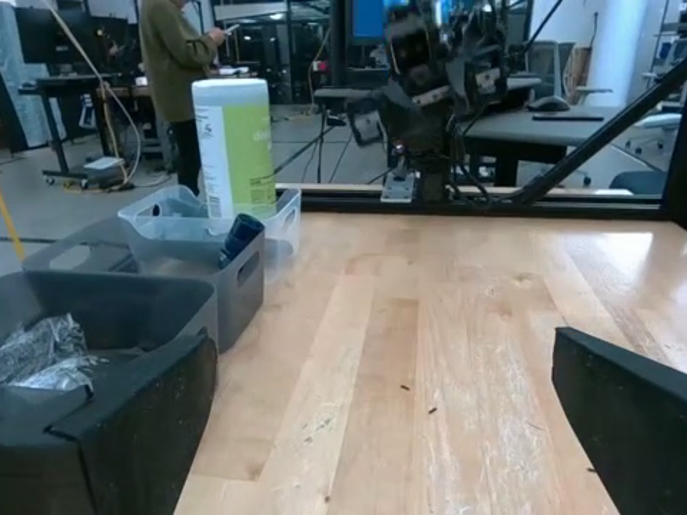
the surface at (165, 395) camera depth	7.9cm
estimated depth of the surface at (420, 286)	52.7cm
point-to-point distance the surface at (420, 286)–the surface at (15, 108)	622.7cm
